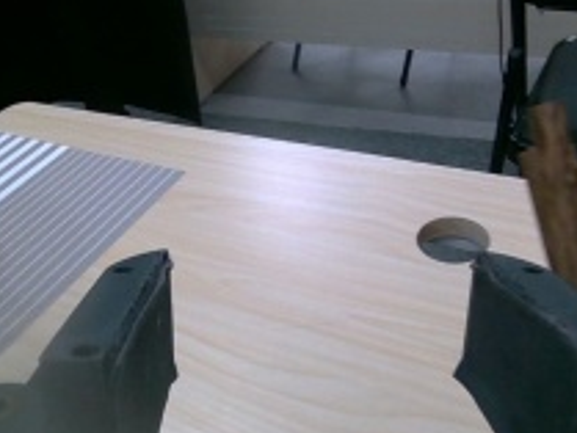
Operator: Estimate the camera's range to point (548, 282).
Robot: Roughly 0.09 m from the viewpoint.
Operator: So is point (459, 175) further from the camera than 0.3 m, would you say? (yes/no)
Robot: yes
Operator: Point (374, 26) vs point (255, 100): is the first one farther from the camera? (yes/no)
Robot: no
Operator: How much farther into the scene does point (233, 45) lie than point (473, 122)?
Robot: That's about 0.44 m.
